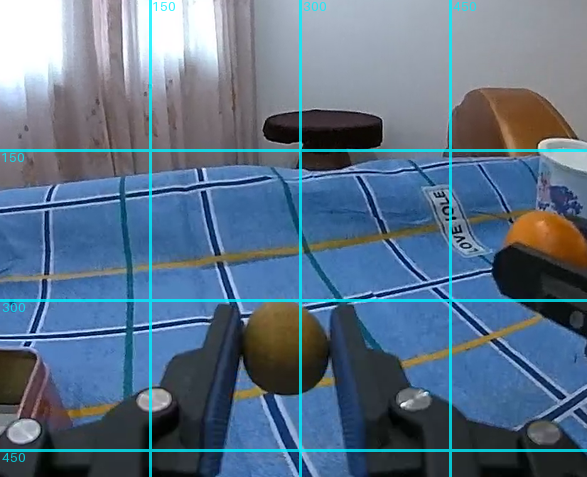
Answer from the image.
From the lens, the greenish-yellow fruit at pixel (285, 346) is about 115 millimetres away.
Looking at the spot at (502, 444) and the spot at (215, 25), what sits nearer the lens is the spot at (502, 444).
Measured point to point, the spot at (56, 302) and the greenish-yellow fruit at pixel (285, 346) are 274 millimetres apart.
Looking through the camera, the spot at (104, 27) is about 1243 millimetres away.
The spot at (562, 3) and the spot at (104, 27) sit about 2379 millimetres from each other.
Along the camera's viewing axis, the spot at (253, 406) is 226 millimetres out.
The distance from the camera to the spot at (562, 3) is 1876 millimetres.
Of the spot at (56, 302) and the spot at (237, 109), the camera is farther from the spot at (237, 109).
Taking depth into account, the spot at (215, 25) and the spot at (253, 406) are 2129 millimetres apart.
